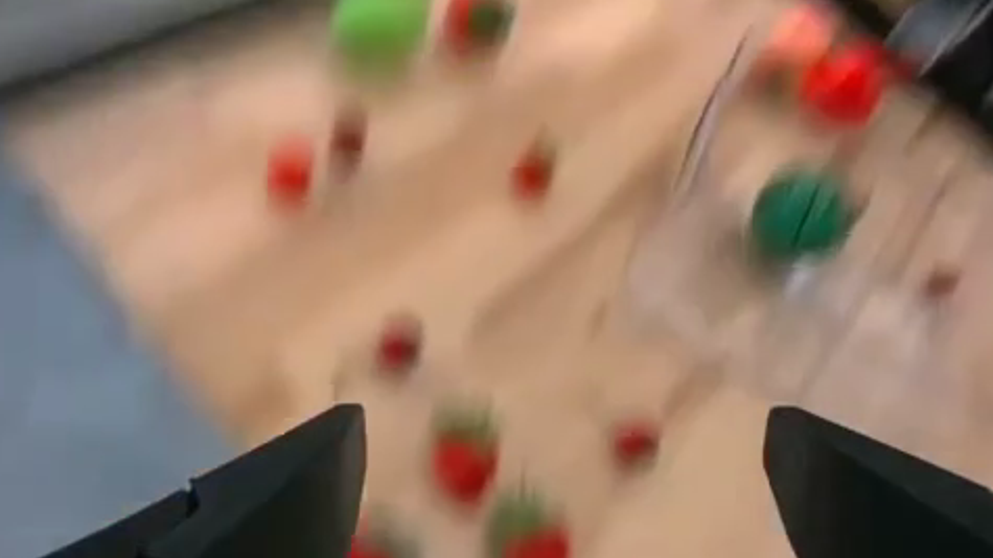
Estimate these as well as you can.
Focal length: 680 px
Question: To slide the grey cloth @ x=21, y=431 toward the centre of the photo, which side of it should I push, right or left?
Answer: Left

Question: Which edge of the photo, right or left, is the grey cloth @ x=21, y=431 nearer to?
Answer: Left

